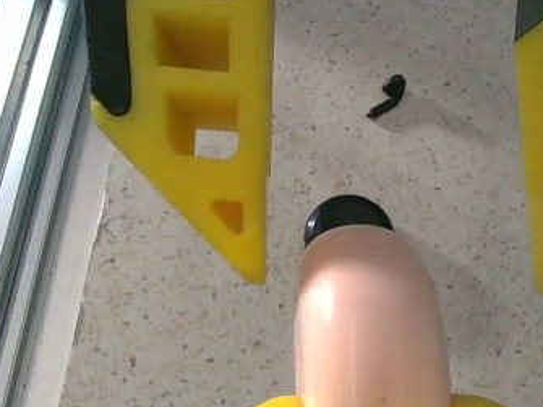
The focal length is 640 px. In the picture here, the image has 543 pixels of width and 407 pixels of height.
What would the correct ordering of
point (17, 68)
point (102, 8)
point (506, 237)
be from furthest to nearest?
point (17, 68), point (506, 237), point (102, 8)

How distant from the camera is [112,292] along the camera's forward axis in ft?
1.124

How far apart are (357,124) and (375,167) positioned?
0.030 metres

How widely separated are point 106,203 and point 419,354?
0.298 metres

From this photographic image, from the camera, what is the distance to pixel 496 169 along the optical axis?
376mm

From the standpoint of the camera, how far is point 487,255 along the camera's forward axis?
357 millimetres

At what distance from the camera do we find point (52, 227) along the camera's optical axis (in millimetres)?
358

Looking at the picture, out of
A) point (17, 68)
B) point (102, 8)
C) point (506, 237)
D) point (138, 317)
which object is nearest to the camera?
point (102, 8)

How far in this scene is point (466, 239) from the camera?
14.18 inches

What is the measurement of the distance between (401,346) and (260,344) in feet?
0.861

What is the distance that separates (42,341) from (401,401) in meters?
0.293

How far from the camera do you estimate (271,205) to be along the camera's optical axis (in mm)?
362

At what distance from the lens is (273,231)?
350mm

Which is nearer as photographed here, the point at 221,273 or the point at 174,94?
the point at 174,94

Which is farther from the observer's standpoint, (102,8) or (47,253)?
(47,253)

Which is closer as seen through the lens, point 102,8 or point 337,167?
point 102,8

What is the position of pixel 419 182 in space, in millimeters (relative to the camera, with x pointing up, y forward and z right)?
(13, 371, 88)

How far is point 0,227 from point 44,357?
72 mm

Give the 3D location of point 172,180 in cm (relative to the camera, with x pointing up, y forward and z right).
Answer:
(0.4, 10.1, -1.5)

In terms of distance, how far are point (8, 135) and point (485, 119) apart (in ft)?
0.911

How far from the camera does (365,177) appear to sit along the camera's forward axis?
0.370 metres

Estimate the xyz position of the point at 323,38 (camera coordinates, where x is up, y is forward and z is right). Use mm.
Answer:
(105, 401, 33)

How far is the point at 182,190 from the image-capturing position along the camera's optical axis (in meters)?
0.101
